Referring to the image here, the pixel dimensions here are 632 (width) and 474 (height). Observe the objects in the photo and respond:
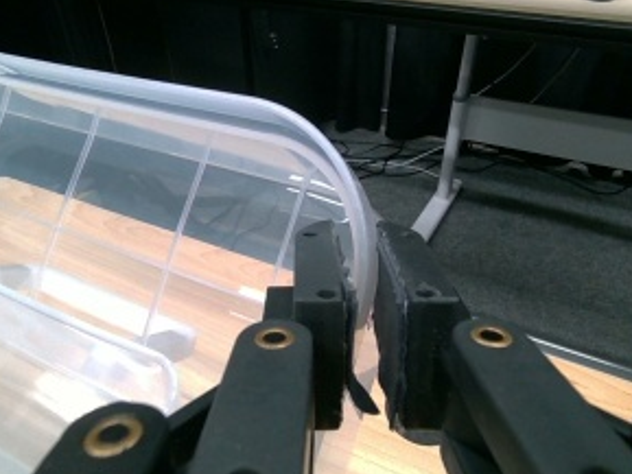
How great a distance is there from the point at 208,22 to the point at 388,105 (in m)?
0.90

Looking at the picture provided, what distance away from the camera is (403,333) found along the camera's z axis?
77mm

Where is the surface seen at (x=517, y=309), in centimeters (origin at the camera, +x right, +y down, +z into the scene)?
(54.6, 19.6, 129.2)

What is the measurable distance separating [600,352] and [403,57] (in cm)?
126.9

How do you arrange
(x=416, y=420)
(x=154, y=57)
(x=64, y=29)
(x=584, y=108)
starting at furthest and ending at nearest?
(x=584, y=108), (x=154, y=57), (x=64, y=29), (x=416, y=420)

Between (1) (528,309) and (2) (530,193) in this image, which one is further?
(2) (530,193)

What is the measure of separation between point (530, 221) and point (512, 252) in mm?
199

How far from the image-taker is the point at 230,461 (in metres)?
0.05

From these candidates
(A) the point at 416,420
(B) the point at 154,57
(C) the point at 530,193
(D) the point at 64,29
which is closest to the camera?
(A) the point at 416,420

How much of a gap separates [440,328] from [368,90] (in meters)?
2.06

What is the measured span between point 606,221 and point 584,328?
1.797 feet

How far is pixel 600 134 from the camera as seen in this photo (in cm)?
138.1

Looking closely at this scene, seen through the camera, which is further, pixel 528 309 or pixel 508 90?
pixel 508 90

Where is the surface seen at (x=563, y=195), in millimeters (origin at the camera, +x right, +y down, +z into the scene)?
(900, -152, 1722)

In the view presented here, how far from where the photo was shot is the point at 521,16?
33.02 inches

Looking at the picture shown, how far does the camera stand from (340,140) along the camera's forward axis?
2.05 meters

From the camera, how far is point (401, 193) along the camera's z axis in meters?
1.74

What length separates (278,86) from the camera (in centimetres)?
161.7

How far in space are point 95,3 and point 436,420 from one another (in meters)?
1.47

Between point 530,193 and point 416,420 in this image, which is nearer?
point 416,420

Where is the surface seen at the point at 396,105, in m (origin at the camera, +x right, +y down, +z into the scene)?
(0.342, -0.556, 1.998)

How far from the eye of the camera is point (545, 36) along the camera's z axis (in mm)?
839

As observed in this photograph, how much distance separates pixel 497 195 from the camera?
172.6 cm
